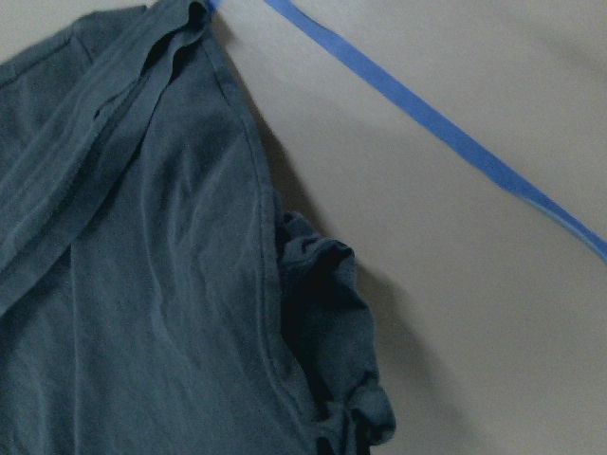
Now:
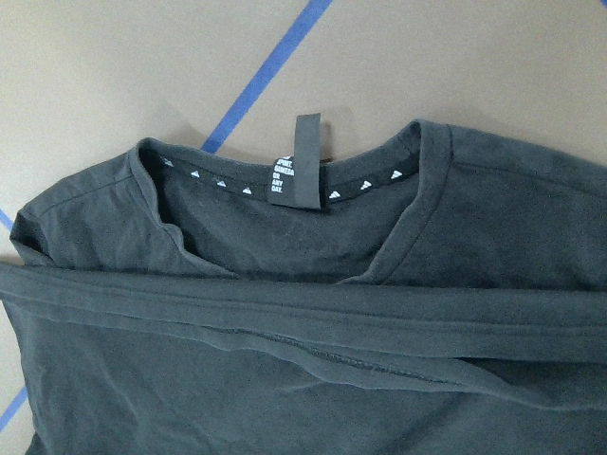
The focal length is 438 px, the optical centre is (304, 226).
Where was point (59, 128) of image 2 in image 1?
out of view
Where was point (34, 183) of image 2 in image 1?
out of view
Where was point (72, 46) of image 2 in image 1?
out of view
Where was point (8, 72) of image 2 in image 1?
out of view
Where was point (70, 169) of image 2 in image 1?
out of view
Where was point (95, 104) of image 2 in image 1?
out of view
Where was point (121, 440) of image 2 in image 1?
out of view
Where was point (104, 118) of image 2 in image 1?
out of view
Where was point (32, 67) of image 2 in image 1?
out of view
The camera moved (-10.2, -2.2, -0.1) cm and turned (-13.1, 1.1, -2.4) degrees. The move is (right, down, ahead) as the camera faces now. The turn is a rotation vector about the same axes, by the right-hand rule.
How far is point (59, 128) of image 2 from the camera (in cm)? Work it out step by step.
Same point in image 1: out of view, so can't triangulate
Depth ~ 32.0 cm
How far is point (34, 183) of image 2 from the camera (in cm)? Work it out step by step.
Same point in image 1: out of view, so can't triangulate
Depth ~ 34.8 cm
